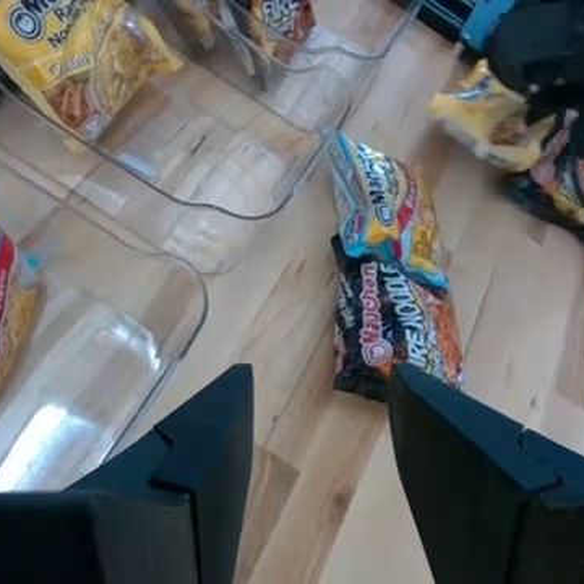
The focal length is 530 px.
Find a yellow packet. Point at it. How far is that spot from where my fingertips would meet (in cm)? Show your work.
Where the fingertips would meet: pixel (320, 388), depth ≈ 11.0 cm
Yellow packet: pixel (479, 112), depth ≈ 54.5 cm
Forward = object depth − fingertip depth = 54.5 − 11.0 = 43.5 cm
Right of the fingertips ≈ 20.6 cm
Down from the fingertips ≈ -21.1 cm
Total distance = √(forward² + right² + down²) = √(43.5² + 20.6² + (-21.1)²) = 52.6 cm
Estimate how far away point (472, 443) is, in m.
0.070
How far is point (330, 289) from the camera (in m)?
0.453
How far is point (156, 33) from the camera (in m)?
0.449
